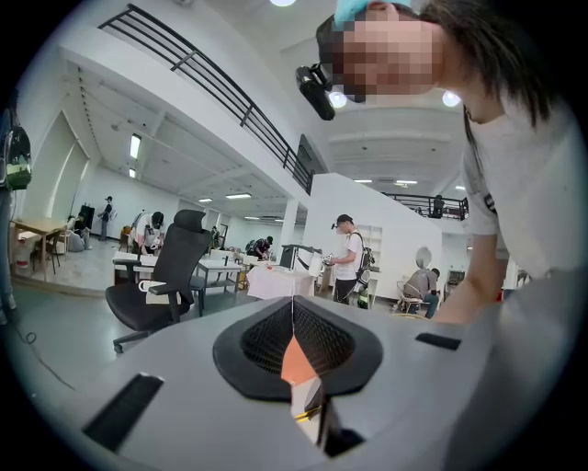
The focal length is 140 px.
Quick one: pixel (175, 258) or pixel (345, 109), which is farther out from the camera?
pixel (345, 109)
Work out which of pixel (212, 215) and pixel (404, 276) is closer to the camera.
pixel (404, 276)
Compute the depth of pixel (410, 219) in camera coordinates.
around 2.75 metres
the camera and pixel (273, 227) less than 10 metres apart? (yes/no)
yes
